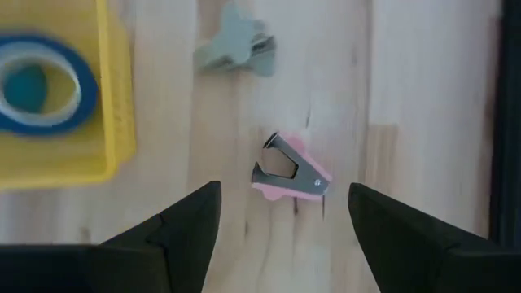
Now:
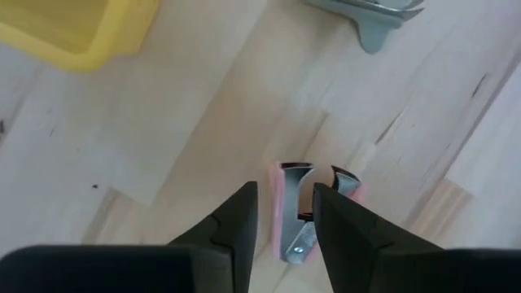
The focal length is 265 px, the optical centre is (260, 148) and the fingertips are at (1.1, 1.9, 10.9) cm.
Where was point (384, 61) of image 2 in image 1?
[282, 75]
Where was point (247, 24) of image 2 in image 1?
[187, 105]
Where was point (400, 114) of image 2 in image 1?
[312, 100]
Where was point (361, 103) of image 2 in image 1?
[281, 107]
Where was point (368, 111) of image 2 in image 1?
[289, 110]
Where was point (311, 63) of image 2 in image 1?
[235, 103]
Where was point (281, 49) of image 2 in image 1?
[213, 106]
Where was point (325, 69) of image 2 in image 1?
[246, 101]
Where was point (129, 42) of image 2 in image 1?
[125, 153]
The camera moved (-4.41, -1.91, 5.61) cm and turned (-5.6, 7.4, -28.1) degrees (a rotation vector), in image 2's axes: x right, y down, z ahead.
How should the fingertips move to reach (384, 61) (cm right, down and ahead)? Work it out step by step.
Match in image 1: (282, 75)
Lens distortion: small
Without the rotation = (282, 75) rotated by (5.6, -7.4, 28.1) degrees = (288, 60)
Disparity in x = 288 − 384 = -96 px
Pixels from centre = 288 − 260 = 28 px
Depth = (focal length × move right − pixels from centre × move ahead) / disparity = (265 × (-4.41) − 28 × 5.61) / (-96) = (-1168.65 − 157.08) / (-96) = -1325.73 / (-96) = 13.8 cm
Right of the camera = (x − centre x) × depth / focal length = (384 − 260) × 13.8 / 265 = 6.5 cm
Down from the camera = (y − centre y) × depth / focal length = (61 − 148) × 13.8 / 265 = -4.5 cm
From the fingertips = (right, down, depth) − fingertips = (6.5, -4.5, 13.8) − (1.1, 1.9, 10.9) = (5.4, -6.4, 2.9) cm
If I closed now, would that point be between the fingertips? no
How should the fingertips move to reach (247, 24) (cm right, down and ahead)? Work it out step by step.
Match in image 1: (187, 105)
Lens distortion: small
Without the rotation = (187, 105) rotated by (5.6, -7.4, 28.1) degrees = (185, 36)
Disparity in x = 185 − 247 = -62 px
Pixels from centre = 185 − 260 = -75 px
Depth = (focal length × move right − pixels from centre × move ahead) / disparity = (265 × (-4.41) − (-75) × 5.61) / (-62) = (-1168.65 − (-420.75)) / (-62) = -747.9 / (-62) = 12.1 cm
Right of the camera = (x − centre x) × depth / focal length = (247 − 260) × 12.1 / 265 = -0.6 cm
Down from the camera = (y − centre y) × depth / focal length = (24 − 148) × 12.1 / 265 = -5.7 cm
From the fingertips = (right, down, depth) − fingertips = (-0.6, -5.7, 12.1) − (1.1, 1.9, 10.9) = (-1.7, -7.6, 1.2) cm
If I closed now, would that point be between the fingertips? no
